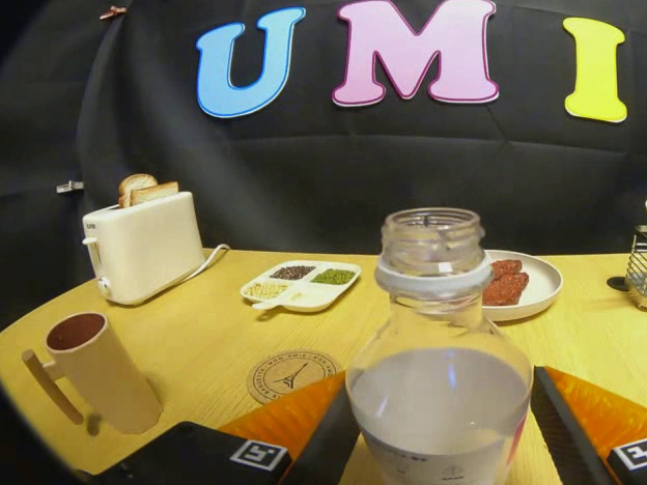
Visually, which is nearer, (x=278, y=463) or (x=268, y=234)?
(x=278, y=463)

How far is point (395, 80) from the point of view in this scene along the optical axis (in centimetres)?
61.8

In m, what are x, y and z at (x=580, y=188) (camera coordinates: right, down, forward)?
(0.519, -0.134, 0.546)

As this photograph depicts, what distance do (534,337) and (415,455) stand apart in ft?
0.885

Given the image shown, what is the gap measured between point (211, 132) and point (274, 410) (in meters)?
0.823

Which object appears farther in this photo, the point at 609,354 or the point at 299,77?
the point at 299,77

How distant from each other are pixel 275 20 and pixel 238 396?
0.860 meters

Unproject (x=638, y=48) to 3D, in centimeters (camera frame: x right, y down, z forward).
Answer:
(65.3, -54.4, 39.6)

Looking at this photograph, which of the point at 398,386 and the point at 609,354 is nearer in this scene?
the point at 398,386

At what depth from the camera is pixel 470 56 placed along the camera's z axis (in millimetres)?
552

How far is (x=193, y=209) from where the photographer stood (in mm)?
618

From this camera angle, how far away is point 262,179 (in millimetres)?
775

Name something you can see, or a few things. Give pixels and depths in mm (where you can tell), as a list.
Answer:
- tower emblem (289,375): 291 mm
- side handle (53,388)
- clear plastic bottle (441,388)

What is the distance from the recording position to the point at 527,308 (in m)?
0.316

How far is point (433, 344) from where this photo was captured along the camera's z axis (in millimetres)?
98

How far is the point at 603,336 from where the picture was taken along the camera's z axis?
24.7 cm

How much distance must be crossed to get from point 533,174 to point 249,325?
1.982 ft

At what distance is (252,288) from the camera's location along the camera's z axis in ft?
1.610
